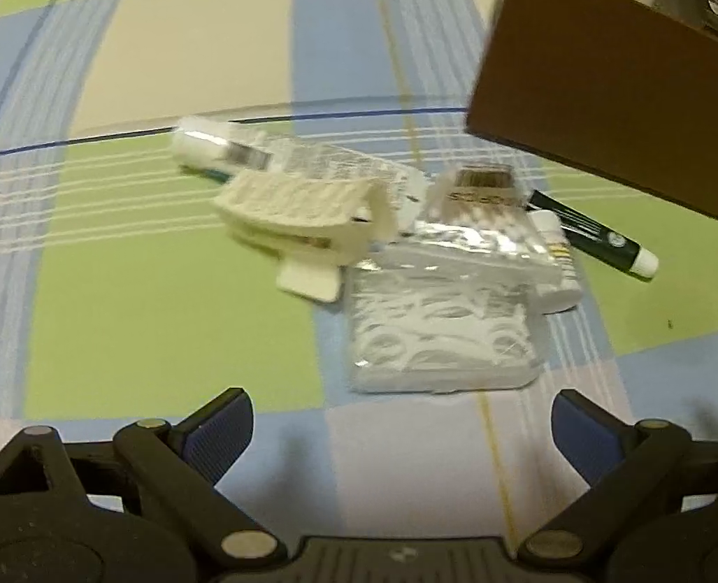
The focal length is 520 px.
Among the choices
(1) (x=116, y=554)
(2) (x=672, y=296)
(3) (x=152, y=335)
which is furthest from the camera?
(2) (x=672, y=296)

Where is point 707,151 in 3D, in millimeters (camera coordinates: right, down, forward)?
(196, -78, 240)

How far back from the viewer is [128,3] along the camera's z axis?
1.111 ft

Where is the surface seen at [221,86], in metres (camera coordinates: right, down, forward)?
(-0.088, -0.127, 0.302)

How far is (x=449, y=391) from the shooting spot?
22.6 centimetres

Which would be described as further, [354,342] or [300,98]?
[300,98]

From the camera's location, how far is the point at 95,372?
0.220 meters

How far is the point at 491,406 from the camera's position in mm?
224

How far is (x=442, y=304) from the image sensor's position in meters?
0.215

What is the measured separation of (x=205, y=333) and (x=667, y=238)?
26.2cm

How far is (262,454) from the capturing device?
0.210 metres

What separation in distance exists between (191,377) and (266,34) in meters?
0.238

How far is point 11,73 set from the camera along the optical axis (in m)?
0.302

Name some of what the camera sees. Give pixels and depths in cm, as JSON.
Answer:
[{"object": "checked tablecloth", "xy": [147, 314], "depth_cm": 23.5}]

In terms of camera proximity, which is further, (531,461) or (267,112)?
(267,112)

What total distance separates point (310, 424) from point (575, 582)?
173mm

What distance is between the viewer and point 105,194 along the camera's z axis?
26.3 cm

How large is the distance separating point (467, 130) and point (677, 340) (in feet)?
0.566
